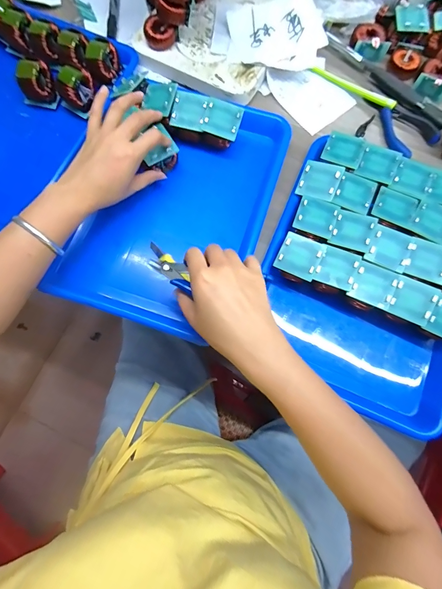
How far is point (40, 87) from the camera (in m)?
0.40
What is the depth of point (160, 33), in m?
0.41
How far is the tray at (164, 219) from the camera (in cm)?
38.7
